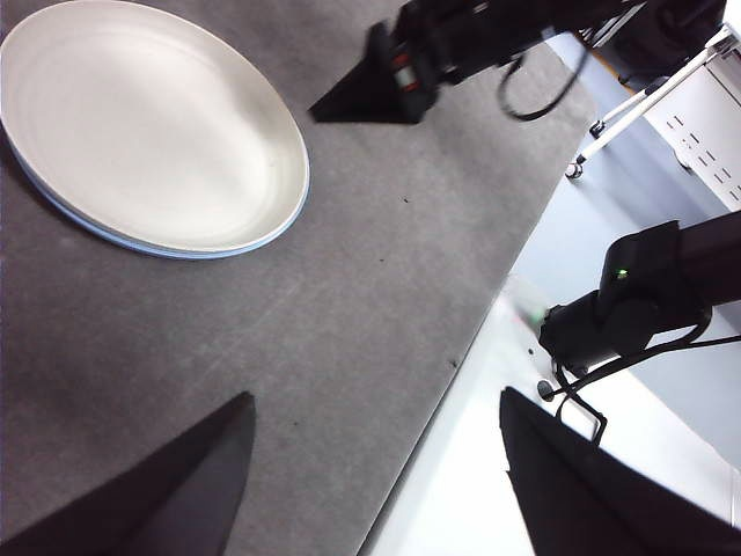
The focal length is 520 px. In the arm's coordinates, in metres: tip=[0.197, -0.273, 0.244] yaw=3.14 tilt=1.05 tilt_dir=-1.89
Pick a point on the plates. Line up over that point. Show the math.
Plates: at (152, 127)
Going straight down, the gripper lands at: (192, 544)
Error right in the image ≈ -0.083 m
Error up in the image ≈ 0.258 m
Image right, in the arm's axes = (cos(yaw), sin(yaw)) = (cos(3.14), sin(3.14)) = (-1.000, 0.002)
Image up, in the arm's axes = (-sin(yaw), cos(yaw)) = (-0.002, -1.000)
Move = error right * image right + error up * image up = -0.083 * (-1.000, 0.002) + 0.258 * (-0.002, -1.000) = (0.082, -0.258) m
Target = tip + move = (0.197, -0.273) + (0.082, -0.258) = (0.279, -0.531) m
Length of the move = sqrt(0.082^2 + (-0.258)^2) = 0.271 m
Lined up before moving (within 0.02 m)? 0.271 >= 0.02, so no
